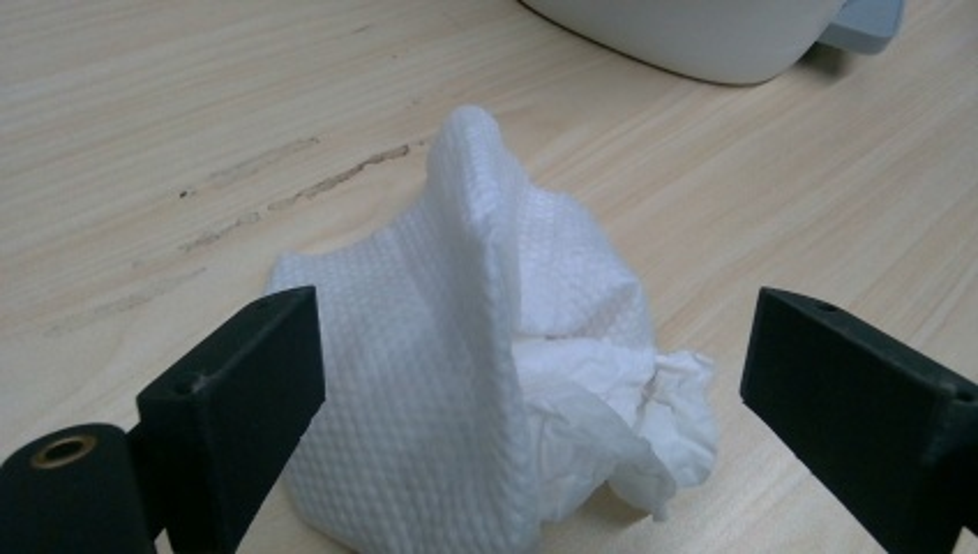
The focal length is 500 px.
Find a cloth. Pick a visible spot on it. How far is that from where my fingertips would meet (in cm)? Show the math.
Where the fingertips would meet: at (531, 310), depth ≈ 11.4 cm
Cloth: at (462, 382), depth ≈ 12.4 cm
Ahead = object depth − fingertip depth = 12.4 − 11.4 = 1.0 cm
Right of the fingertips ≈ -1.6 cm
Down from the fingertips ≈ 1.8 cm
Total distance = √(ahead² + right² + down²) = √(1.0² + (-1.6)² + 1.8²) = 2.6 cm
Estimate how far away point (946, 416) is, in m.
0.061
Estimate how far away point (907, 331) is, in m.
0.189
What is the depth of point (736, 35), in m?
0.228
